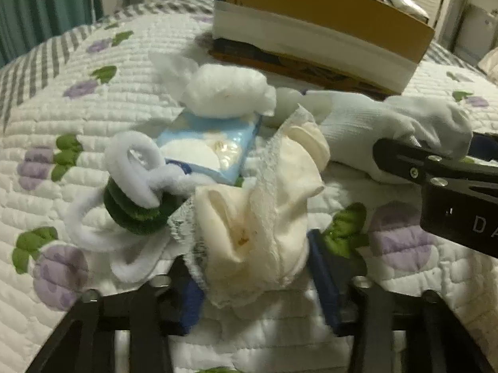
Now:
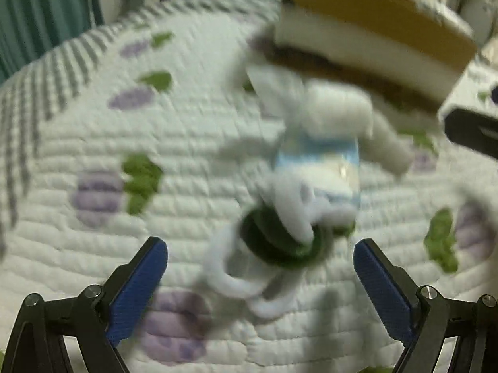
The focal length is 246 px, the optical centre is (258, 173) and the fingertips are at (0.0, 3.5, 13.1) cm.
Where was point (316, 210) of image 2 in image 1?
[159, 176]
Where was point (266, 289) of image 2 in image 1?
[126, 253]
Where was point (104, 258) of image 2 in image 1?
[29, 214]
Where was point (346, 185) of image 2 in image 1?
[218, 160]
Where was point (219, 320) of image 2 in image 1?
[92, 277]
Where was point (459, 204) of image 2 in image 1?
[378, 205]
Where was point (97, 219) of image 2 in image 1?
[31, 183]
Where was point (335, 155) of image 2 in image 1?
[217, 133]
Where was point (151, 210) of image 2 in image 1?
[67, 178]
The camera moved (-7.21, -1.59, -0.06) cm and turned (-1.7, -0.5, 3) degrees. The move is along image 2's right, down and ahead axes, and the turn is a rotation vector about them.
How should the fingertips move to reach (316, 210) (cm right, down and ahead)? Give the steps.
Match in image 1: (159, 176)
Lens distortion: small
Without the rotation = (159, 176) rotated by (1.7, 0.5, -3) degrees = (162, 174)
Disparity in x = 162 − 316 = -154 px
Pixels from centre = 162 − 258 = -96 px
Depth = (focal length × move right − pixels from centre × move ahead) ÷ disparity = (246 × (-7.21) − (-96) × (-0.06)) ÷ (-154) = (-1773.66 − 5.76) ÷ (-154) = -1779.42 ÷ (-154) = 11.6 cm
Right of the camera = (x − centre x) × depth ÷ focal length = (316 − 258) × 11.6 ÷ 246 = 2.7 cm
Down from the camera = (y − centre y) × depth ÷ focal length = (210 − 173) × 11.6 ÷ 246 = 1.7 cm
Offset = (right, down, depth) − fingertips = (2.7, 1.7, 11.6) − (0.0, 3.5, 13.1) = (2.7, -1.8, -1.5) cm
Between the fingers? no
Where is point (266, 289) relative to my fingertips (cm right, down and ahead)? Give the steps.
Match in image 1: (126, 253)
Lens distortion: too large to triangulate
Estimated depth ≈ 11.8 cm
Right of the camera ≈ 0.4 cm
Down from the camera ≈ 6.0 cm
Offset = (right, down, depth) − fingertips = (0.4, 6.0, 11.8) − (0.0, 3.5, 13.1) = (0.4, 2.5, -1.3) cm
Between the fingers? no
